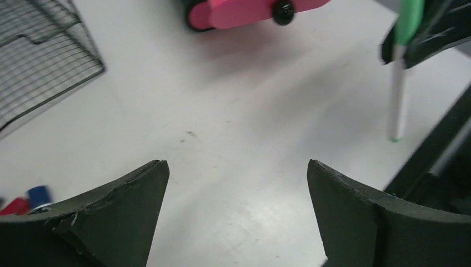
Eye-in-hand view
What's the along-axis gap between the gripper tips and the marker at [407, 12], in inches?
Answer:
3.2
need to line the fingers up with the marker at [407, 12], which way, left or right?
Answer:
right
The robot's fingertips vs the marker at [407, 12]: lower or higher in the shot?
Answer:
lower
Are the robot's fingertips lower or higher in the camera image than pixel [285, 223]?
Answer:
higher
